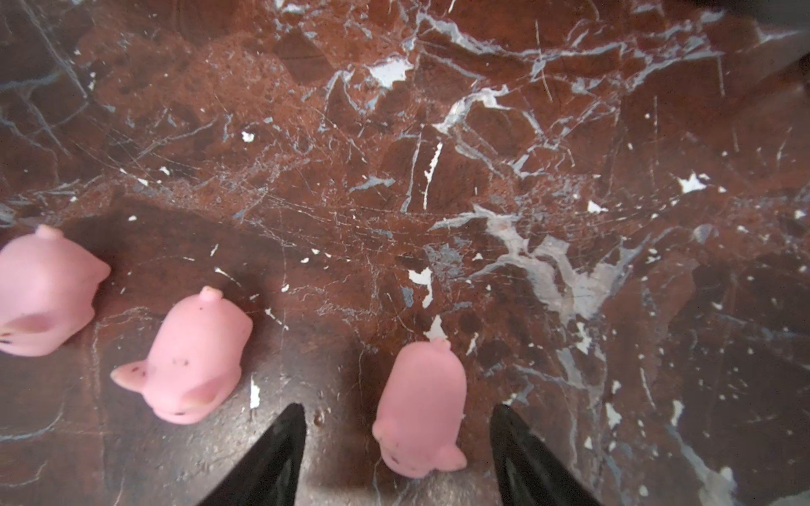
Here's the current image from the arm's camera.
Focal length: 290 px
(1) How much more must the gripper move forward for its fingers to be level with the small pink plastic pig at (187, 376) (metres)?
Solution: 0.012 metres.
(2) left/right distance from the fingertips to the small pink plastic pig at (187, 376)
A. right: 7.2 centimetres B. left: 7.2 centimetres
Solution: B
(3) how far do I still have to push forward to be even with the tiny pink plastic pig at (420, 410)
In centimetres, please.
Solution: 0.5 centimetres.
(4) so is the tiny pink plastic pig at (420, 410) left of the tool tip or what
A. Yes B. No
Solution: B
